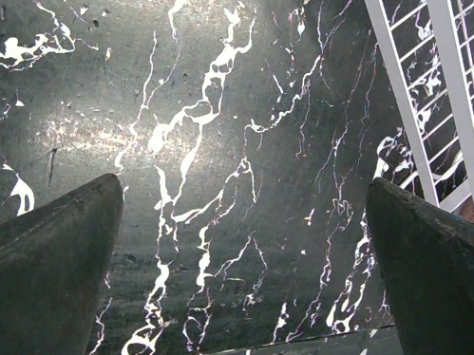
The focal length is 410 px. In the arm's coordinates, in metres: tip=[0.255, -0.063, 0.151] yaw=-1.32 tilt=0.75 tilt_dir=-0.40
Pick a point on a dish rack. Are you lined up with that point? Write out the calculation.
Dish rack: pixel (459, 87)
Where the gripper would land if it went straight down: (140, 103)
Gap right in the image ≈ 0.164 m
Gap up in the image ≈ 0.014 m
Image right, in the arm's axes = (cos(yaw), sin(yaw)) = (cos(-1.32), sin(-1.32)) = (0.248, -0.969)
Image up, in the arm's axes = (-sin(yaw), cos(yaw)) = (0.969, 0.248)
Move = gap right × image right + gap up × image up = 0.164 × (0.248, -0.969) + 0.014 × (0.969, 0.248) = (0.054, -0.155) m
Target = tip + move = (0.255, -0.063) + (0.054, -0.155) = (0.309, -0.218) m
Distance to move = √(0.054² + (-0.155)²) = 0.164 m
Lined up (within 0.02 m)? 0.164 ≥ 0.02, so no
